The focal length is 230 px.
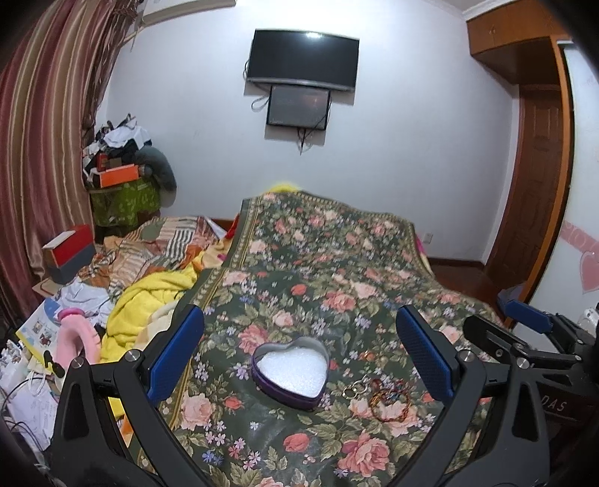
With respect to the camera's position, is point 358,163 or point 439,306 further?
point 358,163

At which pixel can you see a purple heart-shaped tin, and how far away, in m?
[289,375], 0.247 m

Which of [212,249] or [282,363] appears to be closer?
[282,363]

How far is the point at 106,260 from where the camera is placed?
63.0 centimetres

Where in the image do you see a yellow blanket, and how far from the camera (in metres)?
(149, 299), 0.401 metres

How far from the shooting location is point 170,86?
4.038 ft

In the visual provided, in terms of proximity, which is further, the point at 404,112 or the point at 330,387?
the point at 404,112

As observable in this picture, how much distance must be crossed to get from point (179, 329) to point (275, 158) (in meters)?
1.562

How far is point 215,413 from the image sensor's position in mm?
202

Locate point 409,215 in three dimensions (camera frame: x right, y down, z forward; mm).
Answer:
(877, -213, 1707)

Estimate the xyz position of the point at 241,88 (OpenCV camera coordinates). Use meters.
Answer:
(-0.409, -1.057, 1.296)

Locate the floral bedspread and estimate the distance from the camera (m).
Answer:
(329, 262), 0.585 m

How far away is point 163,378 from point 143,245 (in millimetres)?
978

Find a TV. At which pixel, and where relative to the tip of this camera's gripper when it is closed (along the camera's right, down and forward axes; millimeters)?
(304, 60), offset (23, -1229, 1041)

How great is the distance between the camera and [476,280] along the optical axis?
1.712 meters

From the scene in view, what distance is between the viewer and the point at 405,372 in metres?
0.281

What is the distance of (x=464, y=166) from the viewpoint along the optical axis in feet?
4.989

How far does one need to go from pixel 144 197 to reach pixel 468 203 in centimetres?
263.1

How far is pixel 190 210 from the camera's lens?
1.651 meters

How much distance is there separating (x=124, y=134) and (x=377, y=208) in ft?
6.304

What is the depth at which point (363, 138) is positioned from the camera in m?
1.460

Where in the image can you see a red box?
(69,251)

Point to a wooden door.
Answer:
[538, 180]
